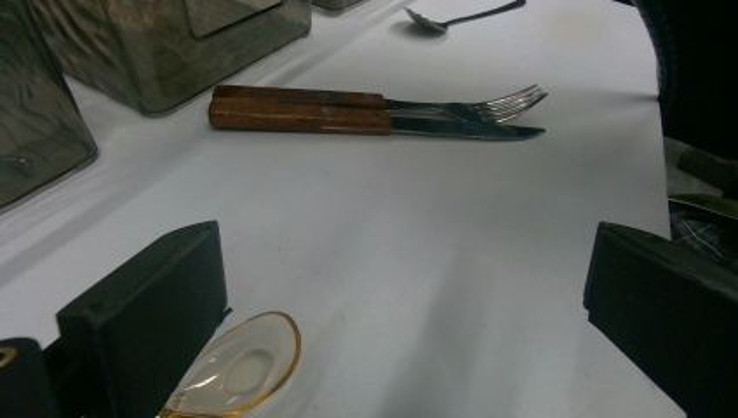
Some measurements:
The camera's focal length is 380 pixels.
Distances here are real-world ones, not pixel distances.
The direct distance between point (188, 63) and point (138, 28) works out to 32 mm.
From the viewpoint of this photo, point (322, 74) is 258 mm away.
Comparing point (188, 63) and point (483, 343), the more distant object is point (188, 63).
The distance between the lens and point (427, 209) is 189 mm.
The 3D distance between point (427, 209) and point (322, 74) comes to 130 mm.
